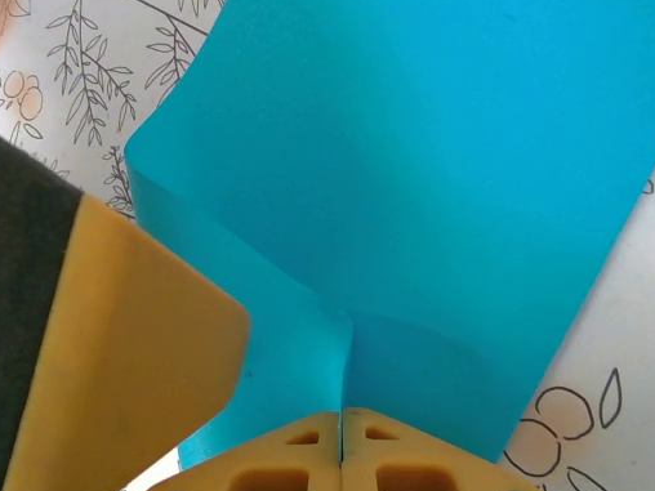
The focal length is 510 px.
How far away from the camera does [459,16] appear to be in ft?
0.314

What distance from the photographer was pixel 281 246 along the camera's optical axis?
0.345 ft

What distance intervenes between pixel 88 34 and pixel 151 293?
0.113 meters

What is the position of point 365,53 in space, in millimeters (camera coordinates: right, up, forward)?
(8, 39, 103)

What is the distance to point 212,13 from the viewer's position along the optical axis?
0.404 feet

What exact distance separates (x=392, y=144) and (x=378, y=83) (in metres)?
0.013

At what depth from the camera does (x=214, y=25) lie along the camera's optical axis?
120 millimetres

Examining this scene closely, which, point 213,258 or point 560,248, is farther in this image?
point 213,258

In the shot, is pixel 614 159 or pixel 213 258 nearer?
pixel 614 159

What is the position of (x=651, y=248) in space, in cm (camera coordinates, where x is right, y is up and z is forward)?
(5.3, 0.0, 8.1)

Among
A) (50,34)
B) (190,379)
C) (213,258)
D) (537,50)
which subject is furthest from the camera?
(50,34)

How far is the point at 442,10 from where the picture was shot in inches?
3.82

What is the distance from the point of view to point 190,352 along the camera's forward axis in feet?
0.218

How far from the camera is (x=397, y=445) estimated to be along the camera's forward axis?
0.250 feet

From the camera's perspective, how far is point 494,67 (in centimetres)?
9.2

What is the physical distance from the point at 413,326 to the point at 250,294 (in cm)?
3.5

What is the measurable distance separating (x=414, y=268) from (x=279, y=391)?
3.6cm

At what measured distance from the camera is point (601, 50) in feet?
0.280

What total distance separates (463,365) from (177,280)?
0.173 feet

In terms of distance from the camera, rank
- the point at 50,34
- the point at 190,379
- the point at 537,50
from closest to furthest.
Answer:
the point at 190,379 → the point at 537,50 → the point at 50,34

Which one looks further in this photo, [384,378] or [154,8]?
[154,8]

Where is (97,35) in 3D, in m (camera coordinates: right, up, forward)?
(-0.062, 0.056, 0.137)

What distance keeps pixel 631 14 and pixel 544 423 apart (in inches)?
2.77
